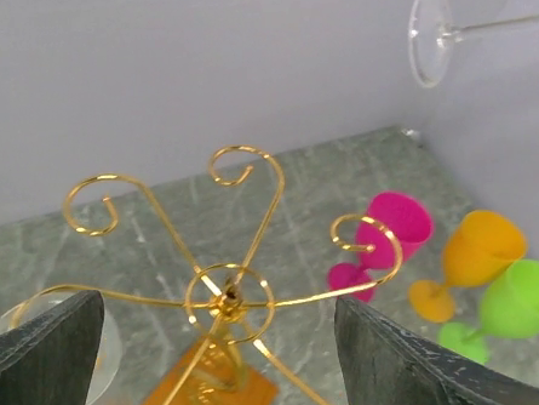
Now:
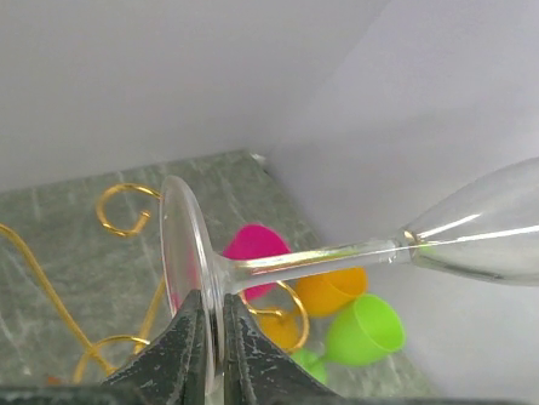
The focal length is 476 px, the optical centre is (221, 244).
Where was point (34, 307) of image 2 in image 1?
[192, 275]
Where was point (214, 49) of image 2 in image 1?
[345, 26]
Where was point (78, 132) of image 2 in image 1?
[224, 123]
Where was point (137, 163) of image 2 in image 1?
[283, 148]
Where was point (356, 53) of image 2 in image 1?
[516, 2]
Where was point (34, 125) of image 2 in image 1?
[186, 121]
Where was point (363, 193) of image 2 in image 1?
[534, 156]
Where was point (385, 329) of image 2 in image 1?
out of view
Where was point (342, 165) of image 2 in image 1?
[506, 128]
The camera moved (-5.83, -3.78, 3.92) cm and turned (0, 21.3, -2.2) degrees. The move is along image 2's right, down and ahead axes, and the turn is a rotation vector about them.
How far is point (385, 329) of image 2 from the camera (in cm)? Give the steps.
In image 1: out of view, so can't triangulate
Depth ≈ 65.5 cm
